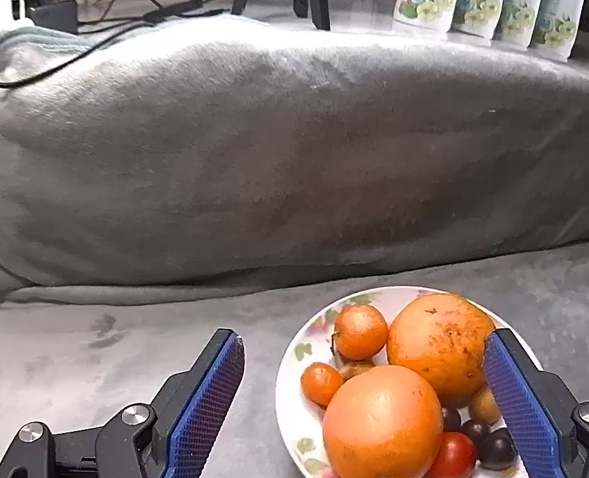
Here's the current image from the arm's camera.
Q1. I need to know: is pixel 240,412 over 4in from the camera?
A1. yep

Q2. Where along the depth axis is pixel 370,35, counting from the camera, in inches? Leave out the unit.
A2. 9.8

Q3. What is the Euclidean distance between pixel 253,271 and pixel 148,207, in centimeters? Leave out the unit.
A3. 10.3

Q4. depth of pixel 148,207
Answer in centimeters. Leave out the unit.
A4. 26.2

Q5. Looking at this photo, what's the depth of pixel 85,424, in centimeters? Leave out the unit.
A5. 22.9

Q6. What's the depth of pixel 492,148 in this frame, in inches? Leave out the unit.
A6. 11.1

